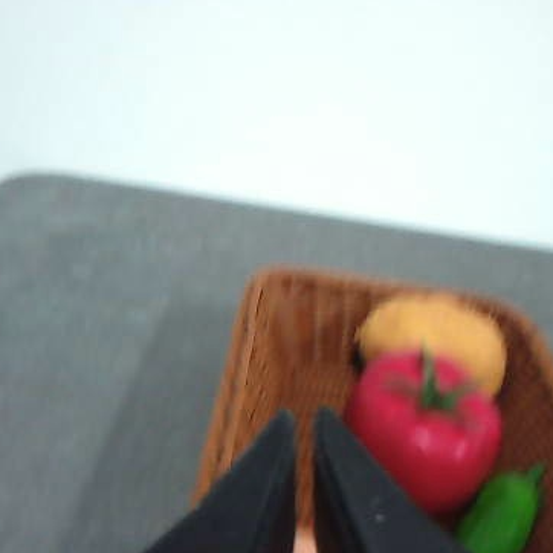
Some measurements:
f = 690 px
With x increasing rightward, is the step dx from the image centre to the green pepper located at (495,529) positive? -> yes
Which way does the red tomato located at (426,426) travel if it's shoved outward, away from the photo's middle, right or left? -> right
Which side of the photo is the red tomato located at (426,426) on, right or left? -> right
